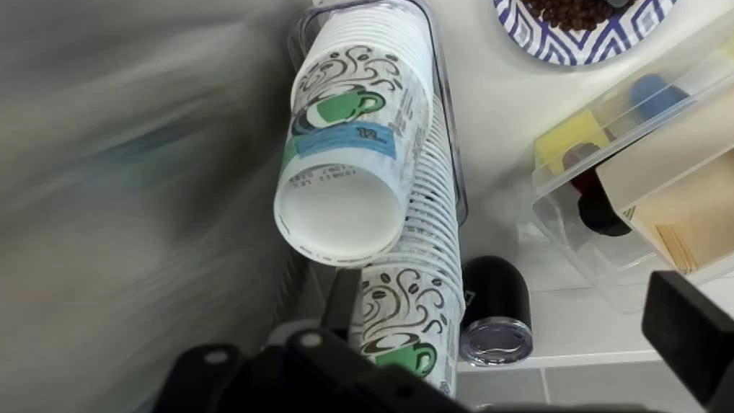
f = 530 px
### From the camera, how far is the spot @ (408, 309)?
0.300 m

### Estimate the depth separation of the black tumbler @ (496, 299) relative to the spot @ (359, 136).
0.330 m

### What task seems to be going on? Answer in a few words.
Handling stacked paper cups

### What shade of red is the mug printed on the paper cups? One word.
Green

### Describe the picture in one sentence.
A gripper is near two stacks of printed paper cups on a white surface, with a black tumbler, a clear bin of assorted items and a patterned plate of dark brown bits nearby.

